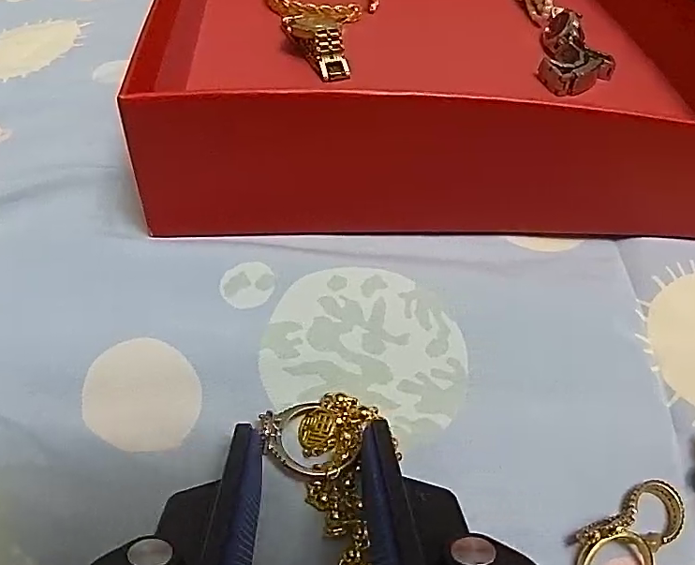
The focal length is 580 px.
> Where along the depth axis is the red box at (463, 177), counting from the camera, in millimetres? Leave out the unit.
155
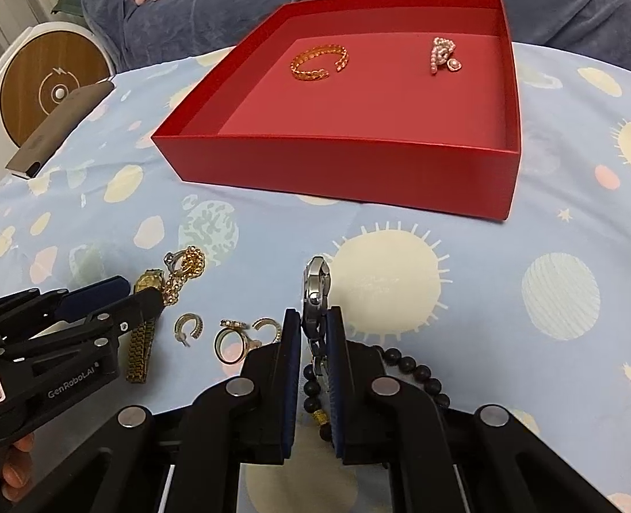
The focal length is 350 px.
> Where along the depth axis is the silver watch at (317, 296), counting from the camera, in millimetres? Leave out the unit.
129
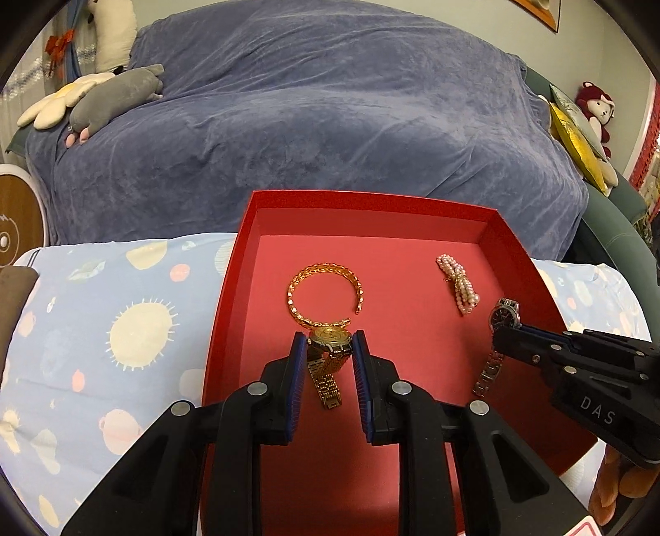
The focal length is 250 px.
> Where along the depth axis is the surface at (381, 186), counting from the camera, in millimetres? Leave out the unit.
602
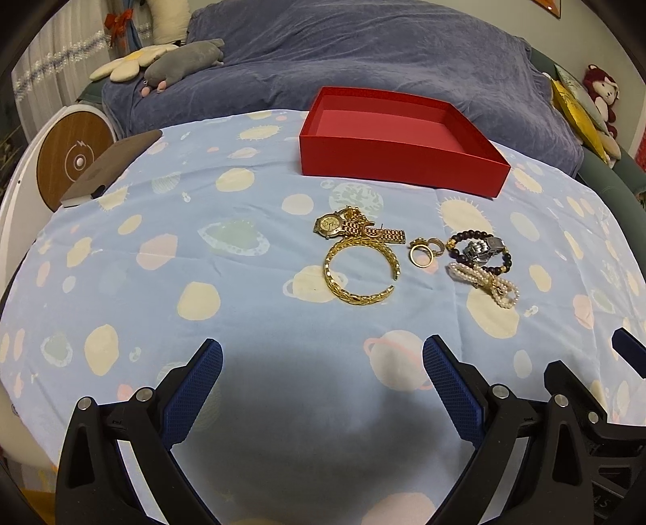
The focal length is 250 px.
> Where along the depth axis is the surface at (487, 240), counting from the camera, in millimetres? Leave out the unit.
187
